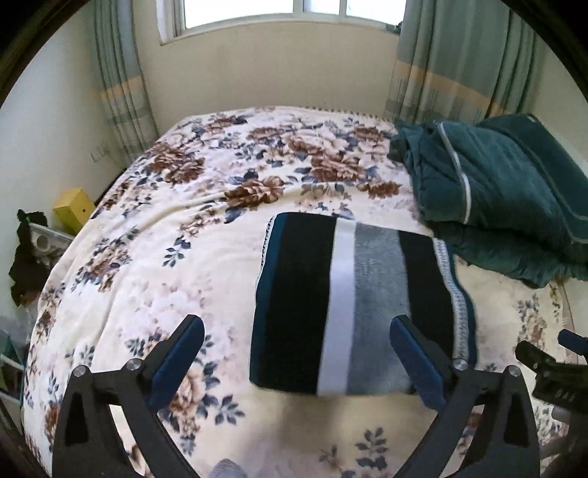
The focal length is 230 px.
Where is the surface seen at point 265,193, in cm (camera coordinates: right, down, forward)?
(-6.4, -13.7, 51.8)

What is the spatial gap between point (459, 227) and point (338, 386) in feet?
1.436

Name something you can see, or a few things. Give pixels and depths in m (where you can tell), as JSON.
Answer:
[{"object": "floral bed cover", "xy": [176, 257], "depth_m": 0.422}, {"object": "dark teal blanket", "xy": [507, 191]}]

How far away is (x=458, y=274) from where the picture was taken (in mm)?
412

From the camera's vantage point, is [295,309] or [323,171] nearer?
[295,309]

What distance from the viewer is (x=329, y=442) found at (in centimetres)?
24.6

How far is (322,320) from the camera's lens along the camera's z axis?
228mm

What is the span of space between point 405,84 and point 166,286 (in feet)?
3.947

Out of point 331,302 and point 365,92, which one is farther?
point 365,92

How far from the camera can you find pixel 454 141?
16.36 inches

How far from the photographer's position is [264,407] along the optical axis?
0.914 ft

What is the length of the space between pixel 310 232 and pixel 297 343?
14.3cm

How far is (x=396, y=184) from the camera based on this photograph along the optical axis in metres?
0.555

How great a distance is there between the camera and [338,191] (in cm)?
52.8

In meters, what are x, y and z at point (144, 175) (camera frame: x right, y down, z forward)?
(-0.493, -0.251, 0.603)

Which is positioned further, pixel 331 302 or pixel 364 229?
pixel 364 229

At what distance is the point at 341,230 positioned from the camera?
0.300 meters

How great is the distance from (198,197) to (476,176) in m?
0.661
